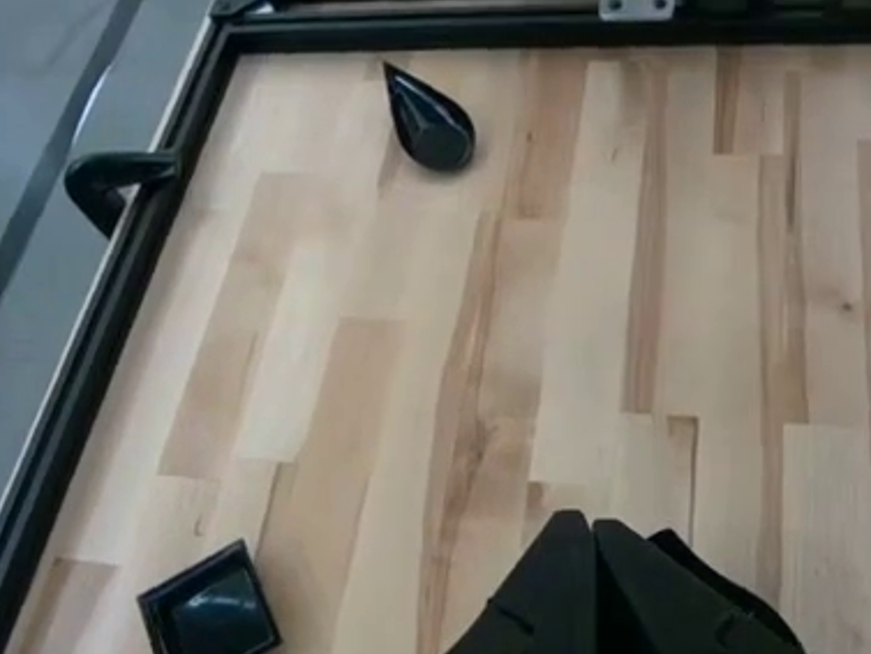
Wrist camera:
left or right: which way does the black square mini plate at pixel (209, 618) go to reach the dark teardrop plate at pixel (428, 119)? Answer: right
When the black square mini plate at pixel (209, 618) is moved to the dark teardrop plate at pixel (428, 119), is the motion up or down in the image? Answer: up
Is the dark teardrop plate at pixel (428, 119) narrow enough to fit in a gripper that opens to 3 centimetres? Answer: no
